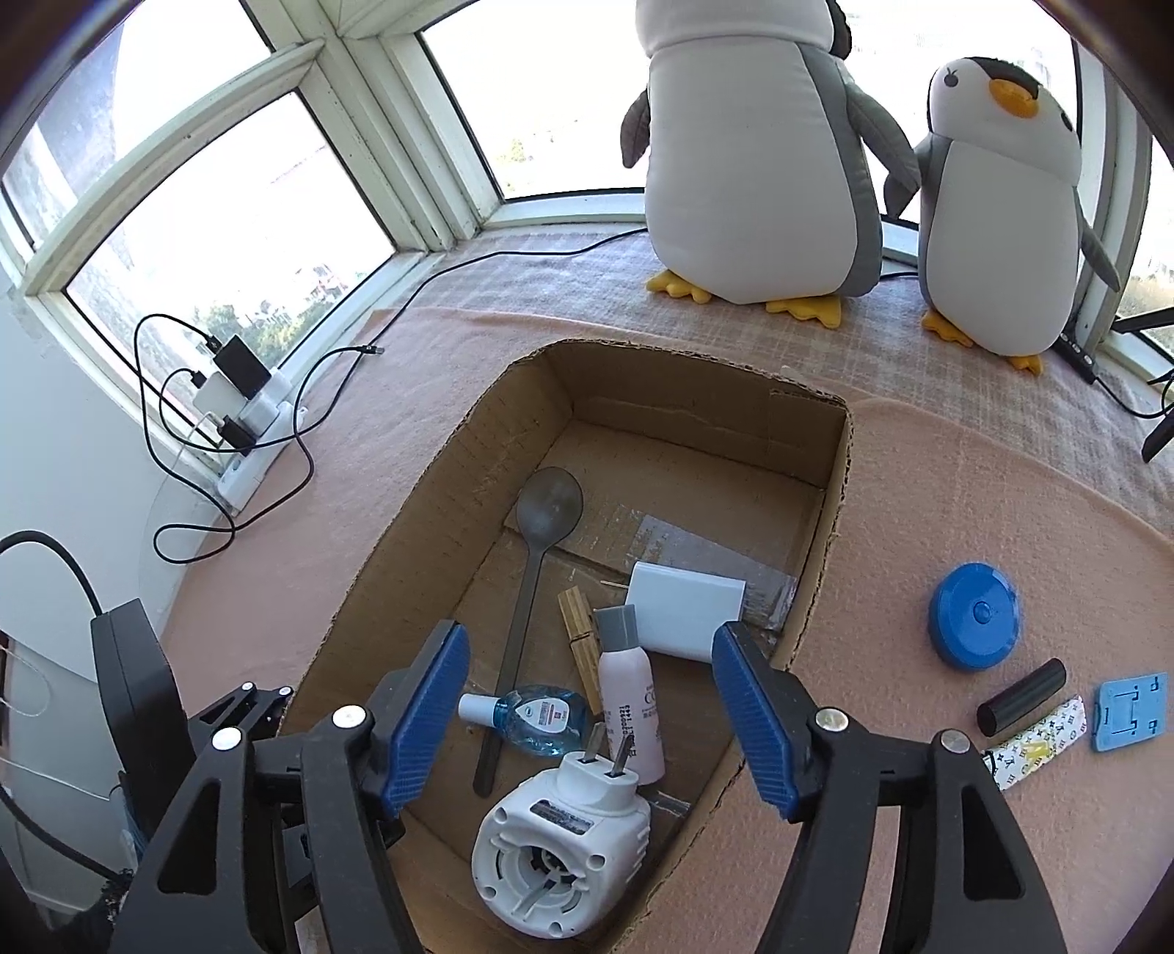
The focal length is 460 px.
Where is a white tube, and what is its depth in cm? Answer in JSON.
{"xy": [632, 697], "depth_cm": 15.7}
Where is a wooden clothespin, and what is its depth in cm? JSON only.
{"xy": [577, 635], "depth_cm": 19.5}
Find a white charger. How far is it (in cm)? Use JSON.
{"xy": [685, 605], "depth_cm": 17.1}
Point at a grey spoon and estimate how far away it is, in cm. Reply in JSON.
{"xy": [549, 505], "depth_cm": 22.9}
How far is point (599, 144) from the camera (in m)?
0.373
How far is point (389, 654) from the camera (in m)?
0.206
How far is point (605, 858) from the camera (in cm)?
10.7
